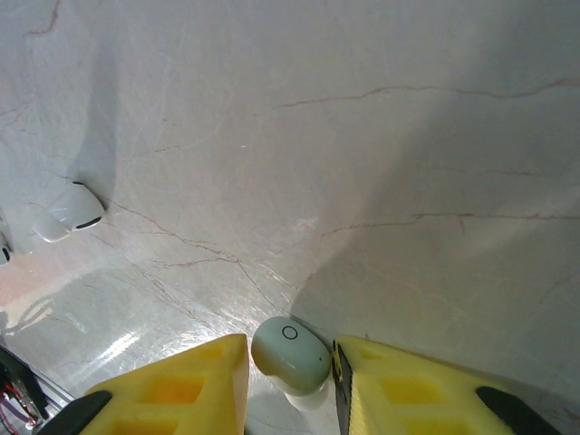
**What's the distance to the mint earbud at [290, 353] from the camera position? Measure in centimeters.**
9.0

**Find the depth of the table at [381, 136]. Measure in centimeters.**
6.3

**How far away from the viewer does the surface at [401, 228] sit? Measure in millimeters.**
69

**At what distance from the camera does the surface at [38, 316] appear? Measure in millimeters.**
256

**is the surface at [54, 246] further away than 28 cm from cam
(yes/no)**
no

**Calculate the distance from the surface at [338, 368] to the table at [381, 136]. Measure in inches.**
2.2

